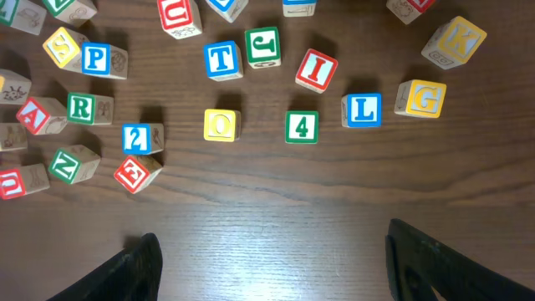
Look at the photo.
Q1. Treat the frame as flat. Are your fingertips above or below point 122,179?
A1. Below.

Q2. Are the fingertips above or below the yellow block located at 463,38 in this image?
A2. Below.

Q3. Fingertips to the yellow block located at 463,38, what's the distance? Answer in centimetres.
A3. About 25.5 centimeters.

